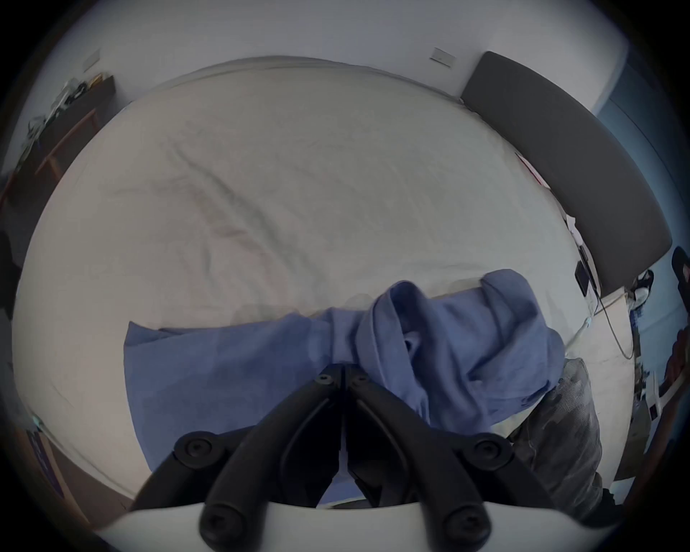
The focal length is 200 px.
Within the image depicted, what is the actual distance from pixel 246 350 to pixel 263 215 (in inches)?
4.74

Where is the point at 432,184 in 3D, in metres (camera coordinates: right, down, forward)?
(0.126, -0.133, 0.258)

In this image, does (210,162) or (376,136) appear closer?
(210,162)

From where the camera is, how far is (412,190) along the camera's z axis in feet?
0.79

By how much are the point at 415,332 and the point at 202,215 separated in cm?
22.0

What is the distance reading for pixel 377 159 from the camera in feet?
0.84

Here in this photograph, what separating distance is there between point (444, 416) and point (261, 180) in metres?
0.28

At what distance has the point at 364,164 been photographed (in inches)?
9.56

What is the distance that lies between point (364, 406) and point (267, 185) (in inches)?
8.42

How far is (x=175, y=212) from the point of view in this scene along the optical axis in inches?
6.19

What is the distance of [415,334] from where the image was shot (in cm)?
14.6

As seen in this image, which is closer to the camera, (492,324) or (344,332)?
(344,332)

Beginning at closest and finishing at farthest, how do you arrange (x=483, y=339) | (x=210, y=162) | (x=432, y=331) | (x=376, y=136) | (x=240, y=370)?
(x=240, y=370) → (x=432, y=331) → (x=483, y=339) → (x=210, y=162) → (x=376, y=136)

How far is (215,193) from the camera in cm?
17.7

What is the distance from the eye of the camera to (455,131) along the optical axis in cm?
43.7

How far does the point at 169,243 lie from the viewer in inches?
5.64

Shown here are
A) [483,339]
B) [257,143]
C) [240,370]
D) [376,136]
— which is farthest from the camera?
[376,136]

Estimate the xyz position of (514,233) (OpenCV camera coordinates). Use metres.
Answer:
(0.295, -0.075, 0.271)

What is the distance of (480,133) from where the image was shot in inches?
21.53

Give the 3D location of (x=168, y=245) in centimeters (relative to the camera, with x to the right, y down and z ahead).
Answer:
(-16.5, -2.9, 14.2)

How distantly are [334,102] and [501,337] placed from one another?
20.11 inches

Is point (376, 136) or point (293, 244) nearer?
point (293, 244)

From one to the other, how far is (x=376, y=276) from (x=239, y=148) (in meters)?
0.25
